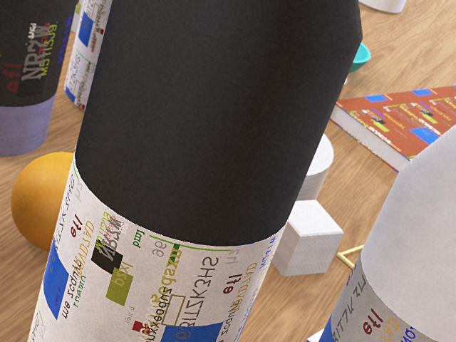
Could you check which is nearer to the camera, point (x=356, y=318) or the cube at (x=307, y=241)?
A. the cube at (x=307, y=241)
B. point (x=356, y=318)
Answer:
B. point (x=356, y=318)
Let me know the depth of point (x=68, y=53).
A. 232 mm
B. 758 mm
C. 1372 mm
D. 419 mm
Answer:
B. 758 mm
How far back is point (x=43, y=55) relative to point (x=111, y=224), as seen by the camera?
A. 254 mm
B. 125 mm
C. 62 mm
Answer:
A. 254 mm
Report the point-to-point distance between the cube at (x=307, y=241) and point (x=99, y=212).
A. 591 mm
B. 123 mm
C. 270 mm
D. 1294 mm
Answer:
C. 270 mm
